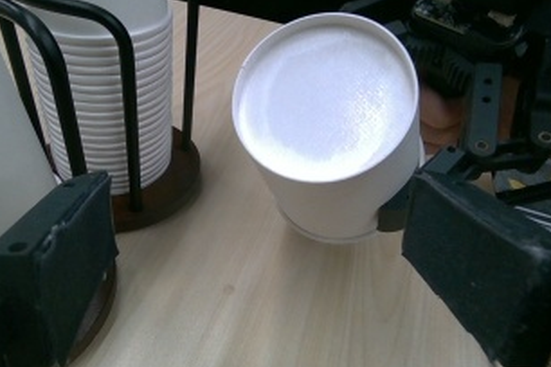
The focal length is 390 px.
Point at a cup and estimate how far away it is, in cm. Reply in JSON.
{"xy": [326, 83], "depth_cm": 12.0}
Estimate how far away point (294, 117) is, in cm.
12.1
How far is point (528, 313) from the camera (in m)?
0.061
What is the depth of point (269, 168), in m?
0.117
